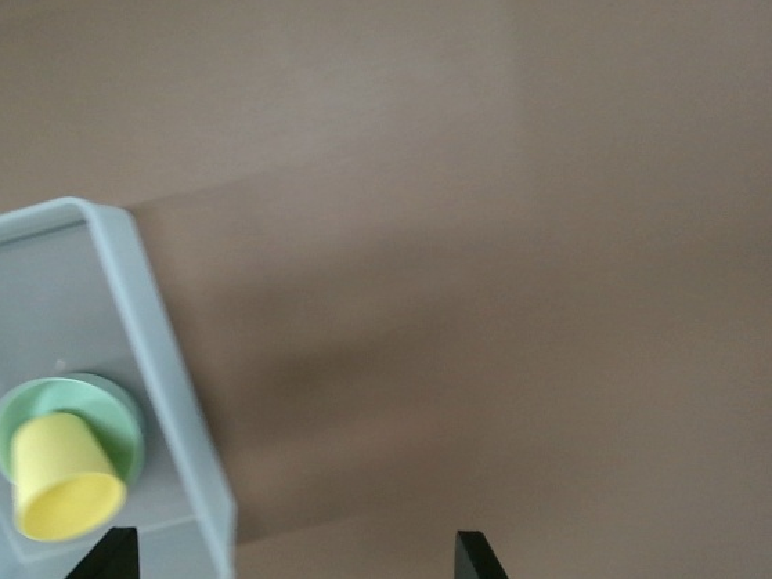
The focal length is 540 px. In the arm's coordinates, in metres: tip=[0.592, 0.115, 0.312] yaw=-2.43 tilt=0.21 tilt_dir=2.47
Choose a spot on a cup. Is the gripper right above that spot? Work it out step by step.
Cup: at (60, 476)
Going straight down, the gripper lands at: (307, 299)
Error right in the image ≈ -0.185 m
Error up in the image ≈ -0.102 m
Image right, in the arm's axes = (cos(yaw), sin(yaw)) = (cos(-2.43), sin(-2.43)) = (-0.757, -0.653)
Image up, in the arm's axes = (-sin(yaw), cos(yaw)) = (0.653, -0.757)
Move = error right × image right + error up × image up = -0.185 × (-0.757, -0.653) + (-0.102) × (0.653, -0.757) = (0.073, 0.198) m
New position = tip + move = (0.592, 0.115) + (0.073, 0.198) = (0.665, 0.313) m
Distance to move = √(0.073² + 0.198²) = 0.211 m
Lined up (within 0.02 m)? 0.211 ≥ 0.02, so no
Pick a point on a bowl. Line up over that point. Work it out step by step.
Bowl: at (98, 408)
Going straight down, the gripper lands at: (307, 299)
Error right in the image ≈ -0.186 m
Error up in the image ≈ -0.088 m
Image right, in the arm's axes = (cos(yaw), sin(yaw)) = (cos(-2.43), sin(-2.43)) = (-0.757, -0.653)
Image up, in the arm's axes = (-sin(yaw), cos(yaw)) = (0.653, -0.757)
Move = error right × image right + error up × image up = -0.186 × (-0.757, -0.653) + (-0.088) × (0.653, -0.757) = (0.083, 0.188) m
New position = tip + move = (0.592, 0.115) + (0.083, 0.188) = (0.675, 0.303) m
Distance to move = √(0.083² + 0.188²) = 0.206 m
Already lined up (within 0.02 m)? 0.206 ≥ 0.02, so no
